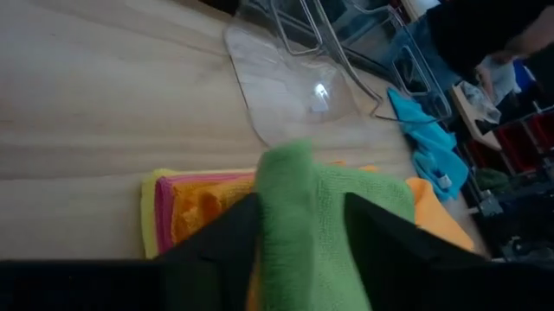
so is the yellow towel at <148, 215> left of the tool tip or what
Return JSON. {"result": true}
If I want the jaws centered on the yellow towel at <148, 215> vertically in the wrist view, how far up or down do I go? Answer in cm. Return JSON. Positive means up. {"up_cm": -2.9}
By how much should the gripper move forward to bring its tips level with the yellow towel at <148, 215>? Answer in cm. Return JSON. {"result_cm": 4.0}
